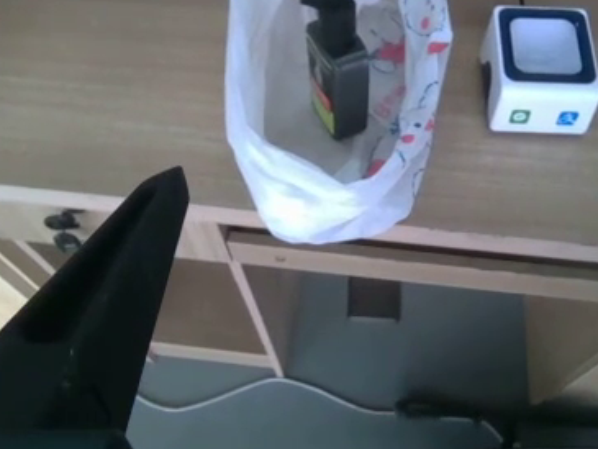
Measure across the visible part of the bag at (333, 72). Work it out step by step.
Actual size ~ 18.8 cm
Edges: (226, 72), (444, 72)
Apparent size = 444 - 226 = 218 px
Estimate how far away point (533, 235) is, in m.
0.474
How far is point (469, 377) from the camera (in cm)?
111.7
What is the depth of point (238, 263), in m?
0.669
